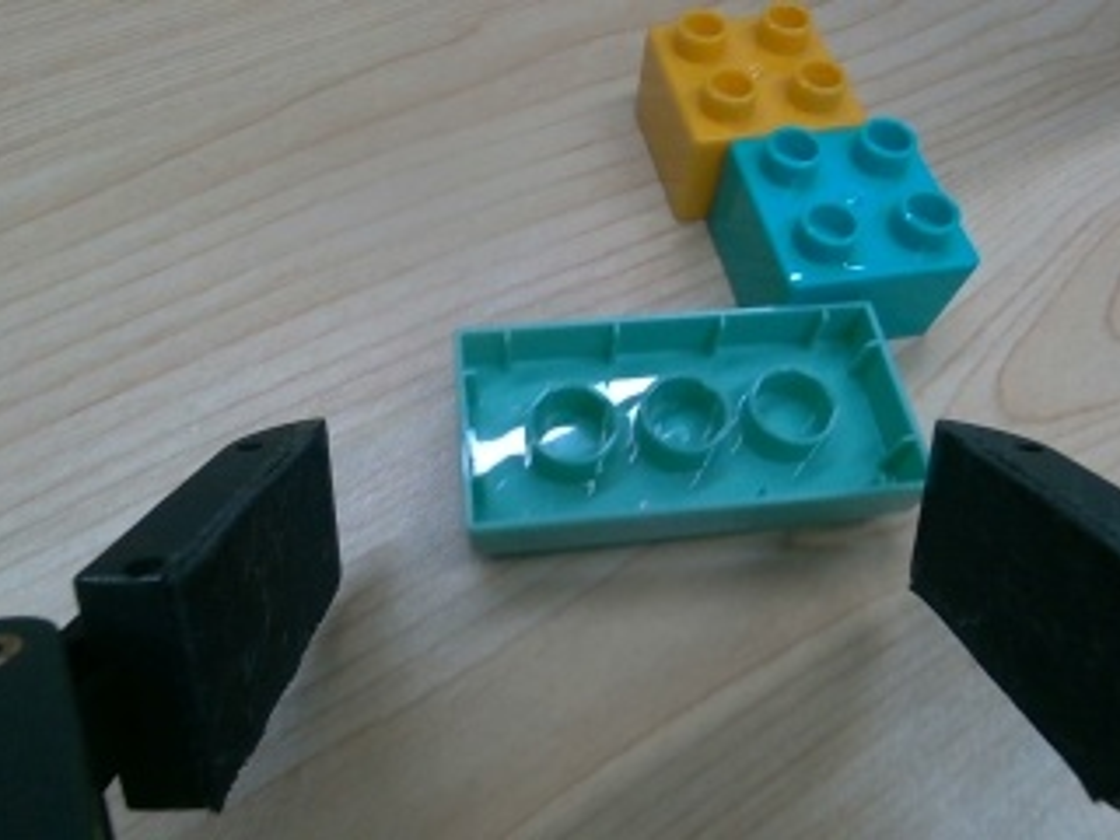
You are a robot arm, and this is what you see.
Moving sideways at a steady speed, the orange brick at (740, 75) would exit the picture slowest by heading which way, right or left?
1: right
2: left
2: left
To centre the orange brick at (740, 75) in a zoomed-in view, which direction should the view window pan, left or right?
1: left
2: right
2: right
